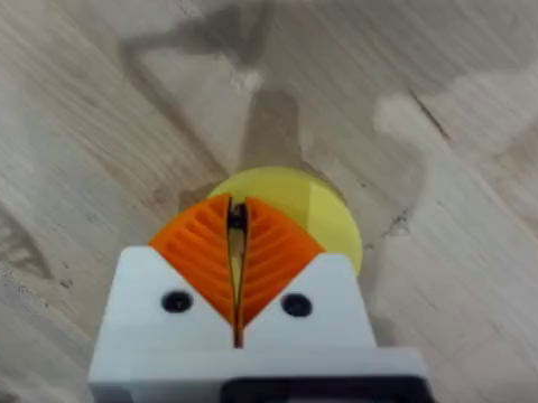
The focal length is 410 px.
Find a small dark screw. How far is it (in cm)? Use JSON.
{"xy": [295, 302], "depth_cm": 13.4}
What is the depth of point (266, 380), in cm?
10.1
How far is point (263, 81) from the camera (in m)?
0.206
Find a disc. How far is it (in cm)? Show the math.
Position in the image: (293, 190)
Edge pixels: (238, 173), (360, 238)
Apparent size = sqrt((360 - 238)**2 + (238 - 173)**2) = 138 px
Physical size ~ 7.1 cm
Depth = focal length * physical size / apparent size = 410 * 7.1 / 138 = 21.1 cm
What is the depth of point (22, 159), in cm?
22.6
